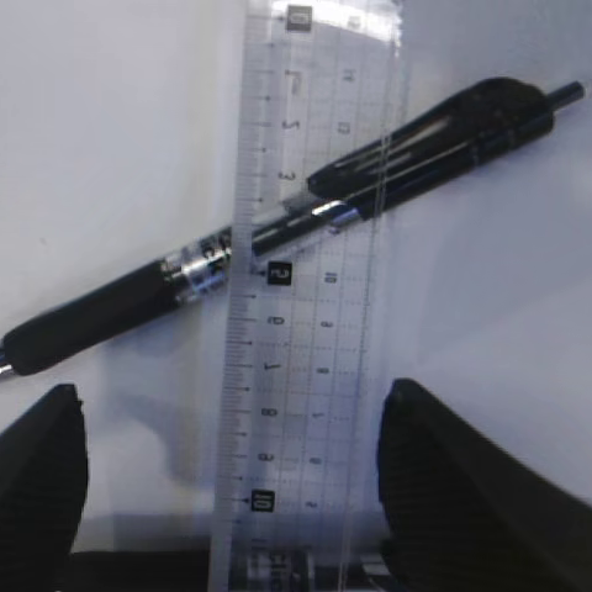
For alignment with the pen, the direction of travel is right.
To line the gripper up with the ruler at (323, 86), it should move 2.2 cm right and 5.6 cm up.
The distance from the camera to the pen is 12.4 cm.
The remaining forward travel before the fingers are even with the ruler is 3.6 cm.
